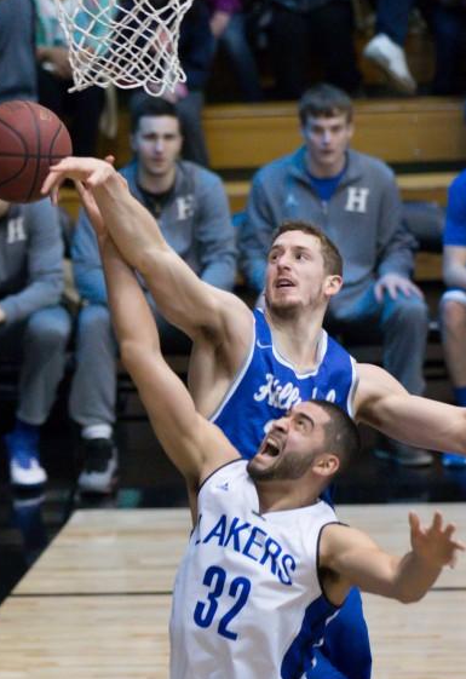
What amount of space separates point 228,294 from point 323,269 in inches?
9.8

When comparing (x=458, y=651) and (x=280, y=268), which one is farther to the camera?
(x=458, y=651)

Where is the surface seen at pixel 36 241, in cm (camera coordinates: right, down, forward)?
(-83, -42, 1490)

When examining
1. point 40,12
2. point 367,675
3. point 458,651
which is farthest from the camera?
point 40,12

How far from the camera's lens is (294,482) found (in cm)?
699

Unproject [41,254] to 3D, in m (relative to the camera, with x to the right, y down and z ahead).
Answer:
(-0.81, -0.36, 14.87)

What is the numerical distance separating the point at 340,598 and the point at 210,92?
13.4m

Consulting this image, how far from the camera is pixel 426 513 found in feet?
45.0

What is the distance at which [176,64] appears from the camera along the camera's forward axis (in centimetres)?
886

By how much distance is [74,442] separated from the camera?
15.1 m

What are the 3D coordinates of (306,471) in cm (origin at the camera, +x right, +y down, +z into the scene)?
(15, 26, 699)

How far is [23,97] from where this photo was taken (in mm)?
15801

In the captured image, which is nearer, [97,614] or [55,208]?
[97,614]

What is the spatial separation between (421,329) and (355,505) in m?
1.06

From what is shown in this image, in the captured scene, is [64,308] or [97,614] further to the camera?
[64,308]

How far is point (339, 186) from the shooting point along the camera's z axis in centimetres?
1521

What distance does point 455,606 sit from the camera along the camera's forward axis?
39.3 ft

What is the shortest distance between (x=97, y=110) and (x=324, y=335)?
9.38 metres

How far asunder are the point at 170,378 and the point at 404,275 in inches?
312

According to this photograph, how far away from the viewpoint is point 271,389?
25.8 feet

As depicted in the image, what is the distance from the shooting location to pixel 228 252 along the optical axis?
49.4ft

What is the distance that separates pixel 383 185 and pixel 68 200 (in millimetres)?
3131

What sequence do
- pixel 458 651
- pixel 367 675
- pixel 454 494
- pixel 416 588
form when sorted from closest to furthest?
pixel 416 588 → pixel 367 675 → pixel 458 651 → pixel 454 494
